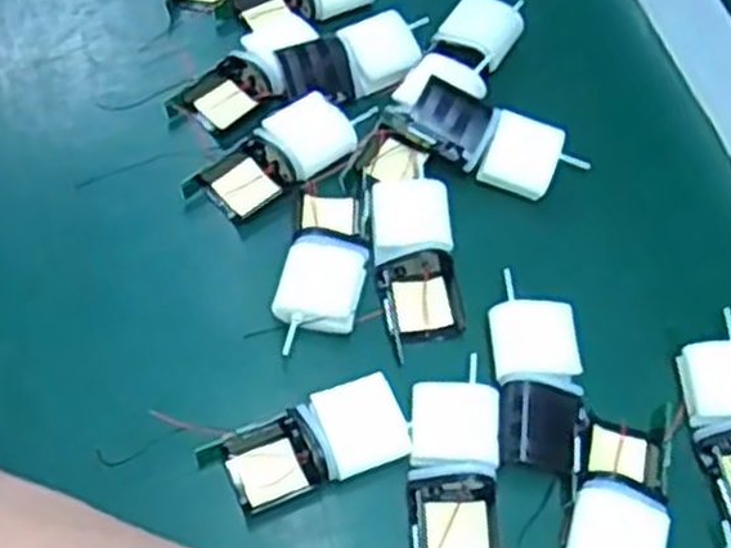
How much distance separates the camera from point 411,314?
0.451 meters

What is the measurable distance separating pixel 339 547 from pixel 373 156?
194 millimetres

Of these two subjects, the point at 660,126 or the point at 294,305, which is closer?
the point at 294,305

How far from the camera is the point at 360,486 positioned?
0.405 meters

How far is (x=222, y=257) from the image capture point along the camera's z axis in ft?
1.508

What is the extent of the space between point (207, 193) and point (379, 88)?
0.109 meters

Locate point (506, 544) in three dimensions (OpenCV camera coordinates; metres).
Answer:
(0.058, 0.112, 0.397)

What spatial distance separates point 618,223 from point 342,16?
0.618 ft

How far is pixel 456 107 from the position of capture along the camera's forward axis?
18.72 inches

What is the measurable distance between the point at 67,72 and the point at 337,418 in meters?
0.240

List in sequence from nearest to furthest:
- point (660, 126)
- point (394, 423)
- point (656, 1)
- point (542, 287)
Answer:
point (394, 423) → point (542, 287) → point (660, 126) → point (656, 1)

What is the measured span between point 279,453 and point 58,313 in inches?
4.76

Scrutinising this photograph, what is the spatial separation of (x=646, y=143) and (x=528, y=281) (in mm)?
109

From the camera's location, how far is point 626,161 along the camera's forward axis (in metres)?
0.495

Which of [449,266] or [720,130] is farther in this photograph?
[720,130]

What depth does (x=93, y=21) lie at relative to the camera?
1.694ft

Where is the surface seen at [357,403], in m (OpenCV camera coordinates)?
(-0.004, 0.056, 0.413)

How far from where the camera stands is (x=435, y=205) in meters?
0.463

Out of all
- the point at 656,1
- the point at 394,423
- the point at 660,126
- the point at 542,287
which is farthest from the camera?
the point at 656,1

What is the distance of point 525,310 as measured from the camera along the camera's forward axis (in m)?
0.433

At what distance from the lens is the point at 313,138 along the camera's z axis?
48.2cm

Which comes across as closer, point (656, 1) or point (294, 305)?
point (294, 305)

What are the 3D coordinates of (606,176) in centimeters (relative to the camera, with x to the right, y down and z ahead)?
(12.1, -4.9, 48.8)
